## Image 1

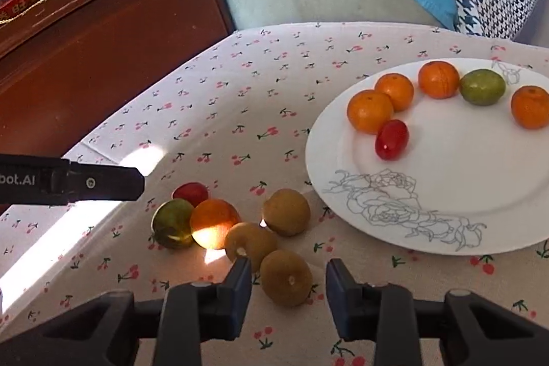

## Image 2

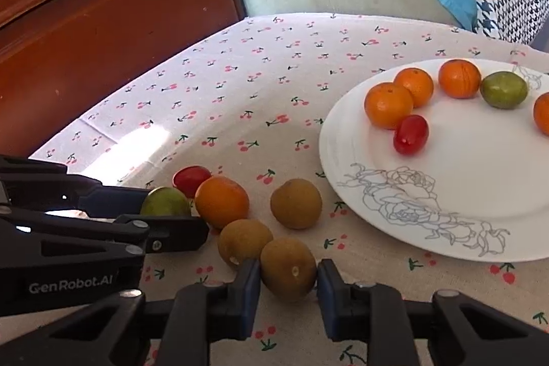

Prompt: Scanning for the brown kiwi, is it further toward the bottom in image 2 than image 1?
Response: no

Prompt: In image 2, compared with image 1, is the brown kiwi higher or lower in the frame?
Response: higher

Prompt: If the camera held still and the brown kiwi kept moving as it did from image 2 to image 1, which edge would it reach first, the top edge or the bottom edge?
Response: the bottom edge

